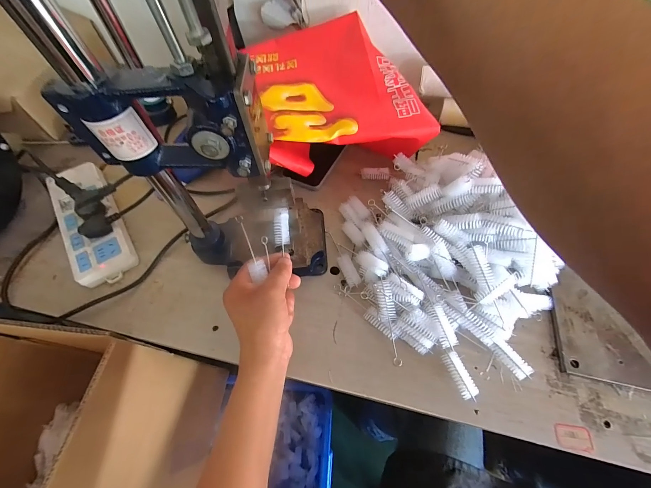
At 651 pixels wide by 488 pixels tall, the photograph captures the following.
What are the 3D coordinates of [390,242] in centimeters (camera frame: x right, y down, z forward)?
(9.1, -0.2, 40.0)

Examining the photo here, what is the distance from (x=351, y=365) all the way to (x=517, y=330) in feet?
0.754

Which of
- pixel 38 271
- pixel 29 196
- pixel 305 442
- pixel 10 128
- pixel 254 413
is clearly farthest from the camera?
pixel 305 442

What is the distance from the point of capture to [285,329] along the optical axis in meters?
0.299

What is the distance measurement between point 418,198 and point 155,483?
24.48 inches

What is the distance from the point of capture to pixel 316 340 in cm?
38.1

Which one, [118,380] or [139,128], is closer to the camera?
[139,128]

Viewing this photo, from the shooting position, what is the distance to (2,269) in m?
0.450

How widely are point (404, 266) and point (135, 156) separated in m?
0.334

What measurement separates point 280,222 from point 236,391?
0.653ft

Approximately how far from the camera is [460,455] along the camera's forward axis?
42.2cm

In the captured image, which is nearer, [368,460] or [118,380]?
[118,380]

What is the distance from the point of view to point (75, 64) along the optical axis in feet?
0.660

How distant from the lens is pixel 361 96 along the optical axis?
0.455 meters

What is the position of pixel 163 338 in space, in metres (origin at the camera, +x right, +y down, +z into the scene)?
(-0.221, 0.129, 0.388)

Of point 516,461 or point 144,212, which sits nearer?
point 144,212

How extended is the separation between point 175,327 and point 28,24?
335mm

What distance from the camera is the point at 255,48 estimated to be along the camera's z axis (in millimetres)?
525

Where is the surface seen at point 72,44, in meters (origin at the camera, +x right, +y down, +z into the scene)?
(-0.173, -0.136, 0.194)

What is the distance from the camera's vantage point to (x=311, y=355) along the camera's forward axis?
1.220ft

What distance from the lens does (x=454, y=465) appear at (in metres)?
0.409

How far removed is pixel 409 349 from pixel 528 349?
6.20 inches

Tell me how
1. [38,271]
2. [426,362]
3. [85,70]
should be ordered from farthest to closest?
1. [38,271]
2. [426,362]
3. [85,70]
